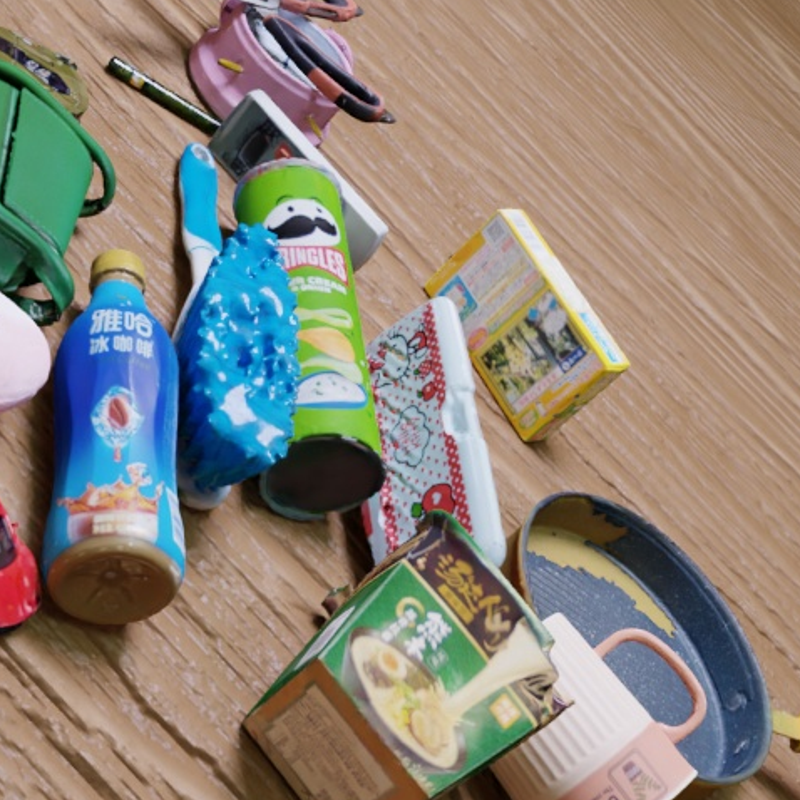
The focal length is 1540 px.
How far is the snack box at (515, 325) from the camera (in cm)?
105.4
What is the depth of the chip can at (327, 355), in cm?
90.4
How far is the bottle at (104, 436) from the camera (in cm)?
76.3
